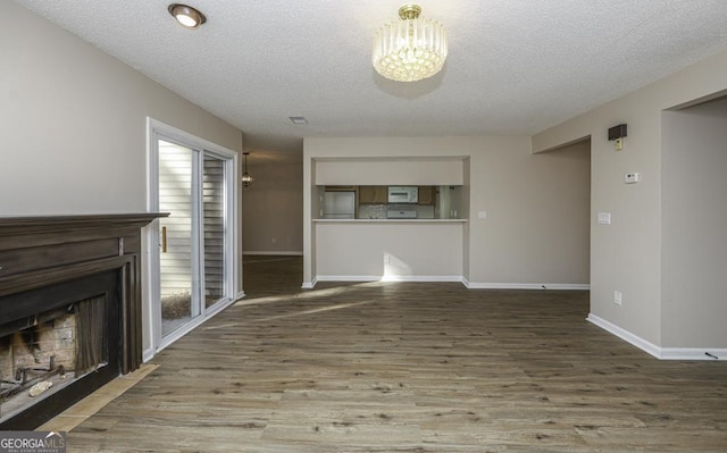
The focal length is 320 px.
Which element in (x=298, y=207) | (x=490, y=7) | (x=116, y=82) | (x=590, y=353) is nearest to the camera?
(x=490, y=7)

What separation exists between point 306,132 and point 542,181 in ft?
12.3

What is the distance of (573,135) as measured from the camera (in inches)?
156

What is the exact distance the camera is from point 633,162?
3.02 meters

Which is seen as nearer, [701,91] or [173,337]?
[701,91]

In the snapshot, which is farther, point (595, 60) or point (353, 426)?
point (595, 60)

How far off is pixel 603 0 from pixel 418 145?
341 cm

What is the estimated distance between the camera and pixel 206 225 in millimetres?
3781

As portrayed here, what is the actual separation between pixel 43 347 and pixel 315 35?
8.53 ft

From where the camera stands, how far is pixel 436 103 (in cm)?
341

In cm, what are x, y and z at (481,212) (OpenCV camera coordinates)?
(188, -22, 513)

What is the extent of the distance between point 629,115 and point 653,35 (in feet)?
4.09

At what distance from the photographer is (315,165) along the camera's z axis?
5.56 meters

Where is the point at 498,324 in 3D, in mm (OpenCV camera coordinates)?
(1482, 1076, 3537)

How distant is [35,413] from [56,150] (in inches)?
59.0

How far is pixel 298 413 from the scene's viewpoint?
1.98 metres

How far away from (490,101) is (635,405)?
9.21ft

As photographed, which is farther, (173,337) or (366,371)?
(173,337)

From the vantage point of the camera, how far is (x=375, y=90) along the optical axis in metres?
3.01

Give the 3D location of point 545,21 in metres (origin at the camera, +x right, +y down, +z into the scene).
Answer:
(1.07, -1.20, 1.88)

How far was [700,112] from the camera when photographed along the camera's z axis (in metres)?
2.70

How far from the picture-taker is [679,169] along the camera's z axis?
2.71m

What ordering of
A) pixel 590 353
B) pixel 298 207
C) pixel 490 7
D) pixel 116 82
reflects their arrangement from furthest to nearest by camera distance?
pixel 298 207 → pixel 590 353 → pixel 116 82 → pixel 490 7
